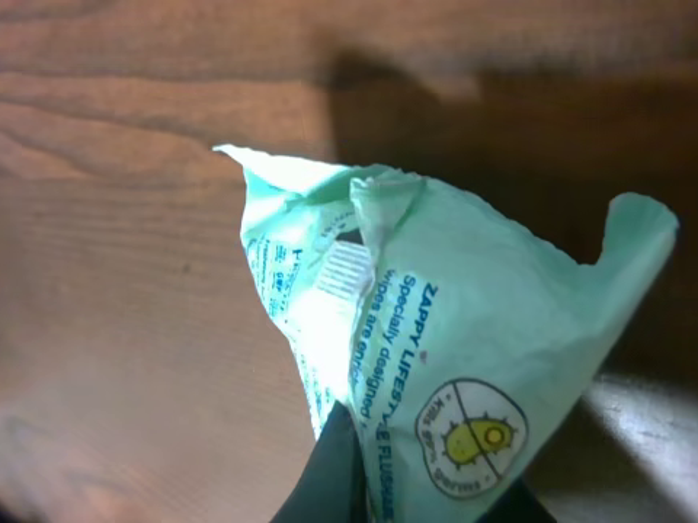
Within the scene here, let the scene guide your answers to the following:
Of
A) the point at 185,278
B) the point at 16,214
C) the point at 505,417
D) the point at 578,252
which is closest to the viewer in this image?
the point at 505,417

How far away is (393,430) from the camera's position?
0.066m

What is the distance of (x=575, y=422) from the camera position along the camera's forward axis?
93 millimetres

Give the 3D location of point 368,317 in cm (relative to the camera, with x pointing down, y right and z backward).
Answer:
(0.8, 0.3, -7.2)

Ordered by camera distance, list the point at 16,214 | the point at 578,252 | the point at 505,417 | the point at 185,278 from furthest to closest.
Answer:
the point at 16,214 → the point at 185,278 → the point at 578,252 → the point at 505,417

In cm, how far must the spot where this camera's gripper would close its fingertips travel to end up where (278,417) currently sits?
7.5

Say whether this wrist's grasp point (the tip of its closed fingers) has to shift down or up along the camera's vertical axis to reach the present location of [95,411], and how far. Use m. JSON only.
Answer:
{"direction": "down", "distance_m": 0.049}

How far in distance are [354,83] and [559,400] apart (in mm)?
73

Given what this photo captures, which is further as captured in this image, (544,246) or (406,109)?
(406,109)

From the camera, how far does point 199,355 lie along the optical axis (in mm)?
178

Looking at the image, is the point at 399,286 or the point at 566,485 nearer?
the point at 399,286

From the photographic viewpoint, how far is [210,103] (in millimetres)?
129

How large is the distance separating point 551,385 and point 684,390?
3.6 centimetres

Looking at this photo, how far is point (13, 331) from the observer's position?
0.316 metres

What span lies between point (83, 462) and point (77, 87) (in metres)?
0.257

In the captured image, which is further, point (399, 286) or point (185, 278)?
point (185, 278)

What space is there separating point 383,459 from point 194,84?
0.110m

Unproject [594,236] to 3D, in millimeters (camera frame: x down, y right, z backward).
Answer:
(-4, 43, -79)

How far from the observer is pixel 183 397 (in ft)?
0.652

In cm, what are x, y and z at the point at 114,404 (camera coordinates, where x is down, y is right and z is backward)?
(7.3, -11.9, -25.0)

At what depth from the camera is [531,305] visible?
0.064m

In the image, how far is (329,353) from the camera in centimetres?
7.6

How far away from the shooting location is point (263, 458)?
17.5cm

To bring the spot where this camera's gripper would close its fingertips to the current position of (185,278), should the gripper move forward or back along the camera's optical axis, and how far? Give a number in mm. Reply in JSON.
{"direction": "forward", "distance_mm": 73}

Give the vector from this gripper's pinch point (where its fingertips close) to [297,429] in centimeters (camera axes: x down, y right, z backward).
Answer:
(2.0, -2.5, -6.1)

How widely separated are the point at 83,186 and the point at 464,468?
18.3 centimetres

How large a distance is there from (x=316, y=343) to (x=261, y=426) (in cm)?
10.3
